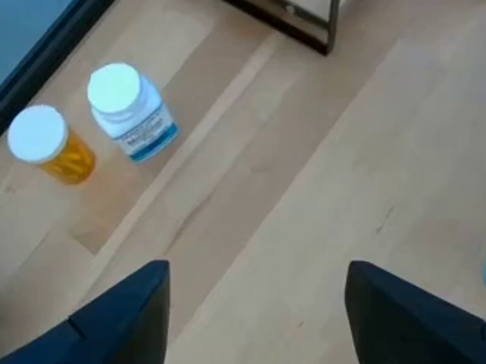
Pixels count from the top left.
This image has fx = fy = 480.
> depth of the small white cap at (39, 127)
around 35.5 cm
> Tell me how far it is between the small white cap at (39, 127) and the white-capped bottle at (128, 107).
around 7.5 cm
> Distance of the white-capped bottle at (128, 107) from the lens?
around 33.1 cm
